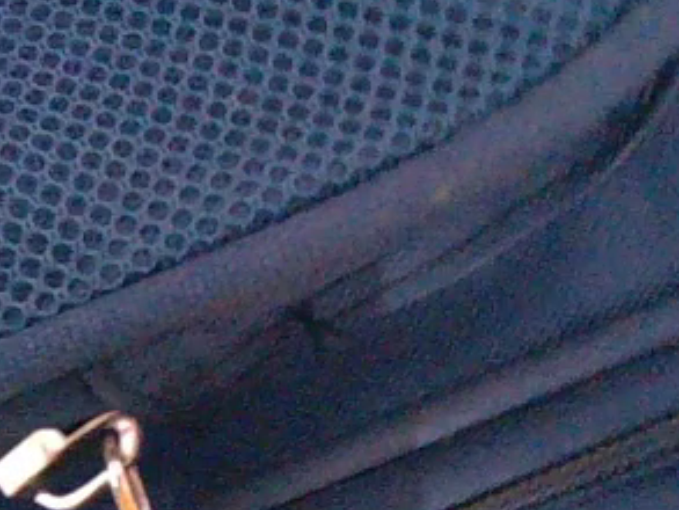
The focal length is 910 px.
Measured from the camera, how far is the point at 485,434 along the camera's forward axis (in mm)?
106

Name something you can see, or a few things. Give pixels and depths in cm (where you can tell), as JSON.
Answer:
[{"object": "mesh pocket", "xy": [186, 12]}, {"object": "silver slider", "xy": [61, 462], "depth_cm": 8.7}]

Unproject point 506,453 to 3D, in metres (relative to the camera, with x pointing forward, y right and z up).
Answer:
(0.105, 0.019, -0.023)

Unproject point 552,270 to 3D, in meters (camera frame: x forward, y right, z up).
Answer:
(0.107, 0.024, -0.002)

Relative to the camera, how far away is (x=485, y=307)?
106 millimetres

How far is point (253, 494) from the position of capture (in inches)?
4.17

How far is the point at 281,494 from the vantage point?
0.347 ft

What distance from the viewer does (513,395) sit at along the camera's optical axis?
10.5cm

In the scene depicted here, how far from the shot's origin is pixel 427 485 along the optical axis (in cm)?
10.5

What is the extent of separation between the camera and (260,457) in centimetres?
10.5

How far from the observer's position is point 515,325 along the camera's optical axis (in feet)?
0.350
